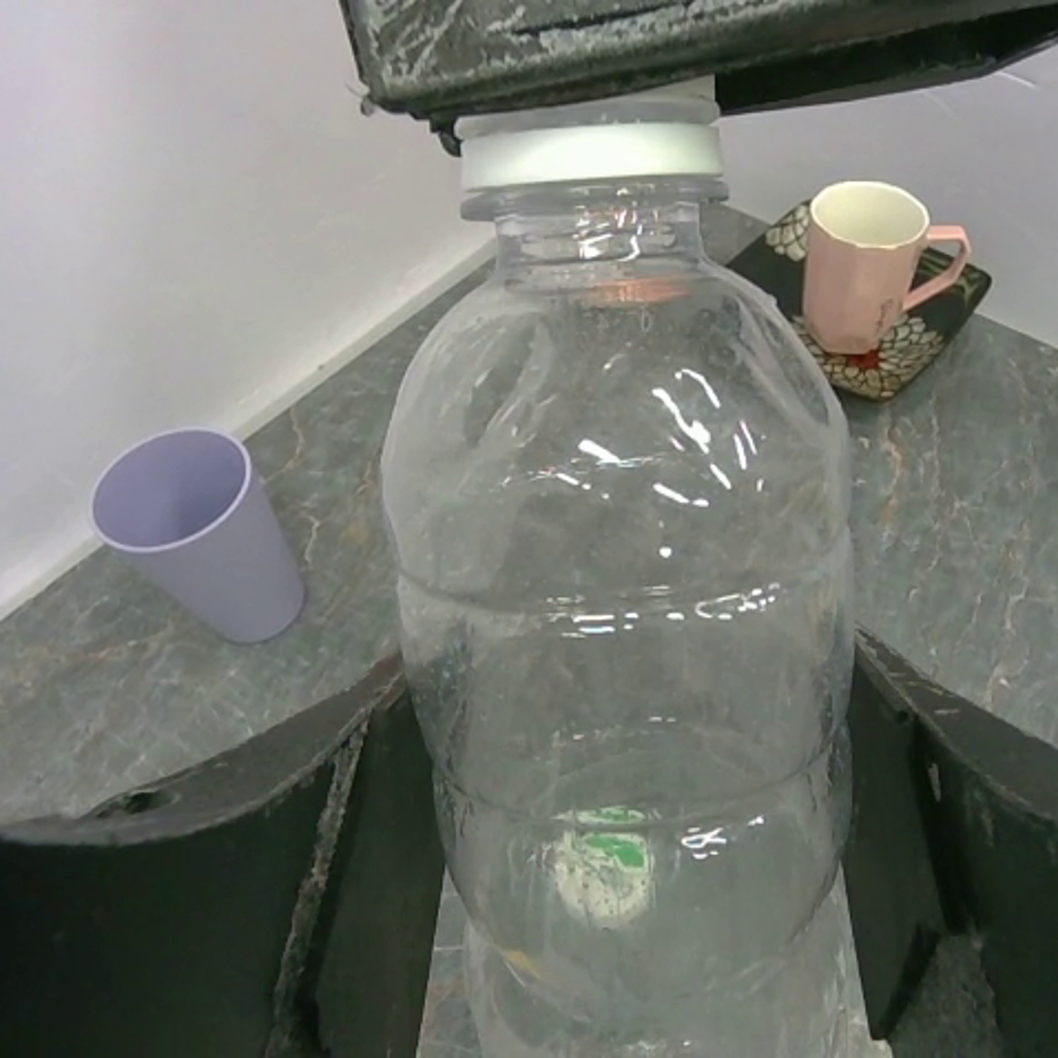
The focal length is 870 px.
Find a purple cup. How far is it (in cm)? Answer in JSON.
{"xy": [182, 505], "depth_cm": 52.2}
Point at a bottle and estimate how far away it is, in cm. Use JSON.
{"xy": [614, 461], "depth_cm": 8.9}
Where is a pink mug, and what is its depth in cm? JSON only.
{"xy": [870, 229], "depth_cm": 63.5}
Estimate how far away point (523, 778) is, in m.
0.097
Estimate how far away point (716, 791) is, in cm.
9.7
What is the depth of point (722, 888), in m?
0.099
